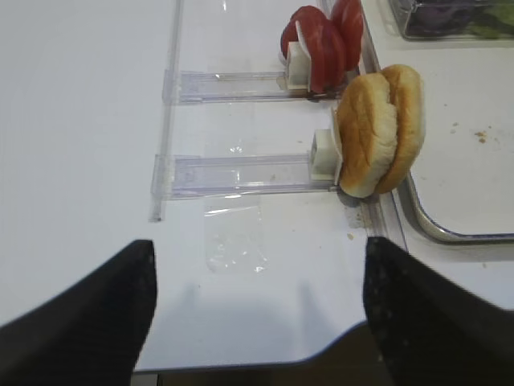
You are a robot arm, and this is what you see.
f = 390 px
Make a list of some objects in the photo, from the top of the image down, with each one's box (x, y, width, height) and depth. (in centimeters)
- clear plastic container: [390, 0, 124, 39]; 40.0 cm
- red tomato: [331, 0, 33, 71]; 33.9 cm
- white tray: [363, 0, 151, 241]; 32.1 cm
- clear plastic container: [151, 0, 236, 236]; 35.2 cm
- red tomato: [281, 6, 64, 87]; 33.1 cm
- clear plastic rail: [153, 154, 182, 45]; 32.2 cm

